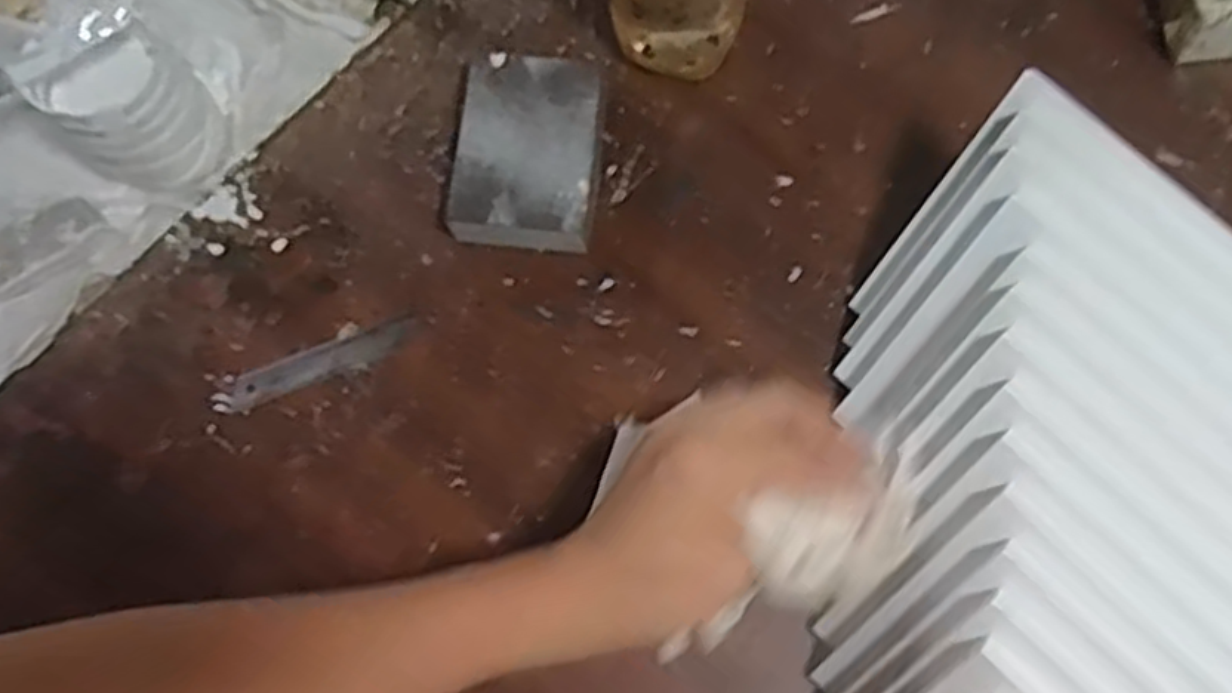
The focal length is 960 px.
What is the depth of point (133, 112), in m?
0.451
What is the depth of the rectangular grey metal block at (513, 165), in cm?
49.7
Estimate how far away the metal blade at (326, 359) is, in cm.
48.6
